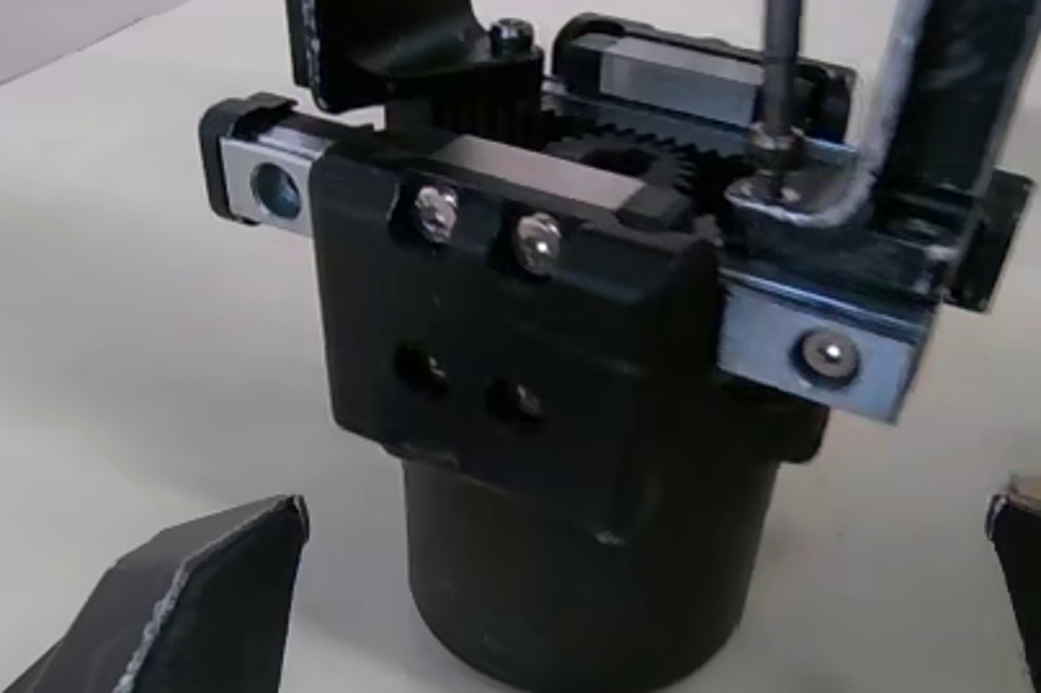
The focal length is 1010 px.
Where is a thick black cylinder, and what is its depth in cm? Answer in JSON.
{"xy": [563, 611], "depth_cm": 11.5}
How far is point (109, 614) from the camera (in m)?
0.071
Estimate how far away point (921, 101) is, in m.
0.078
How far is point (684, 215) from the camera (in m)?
0.084
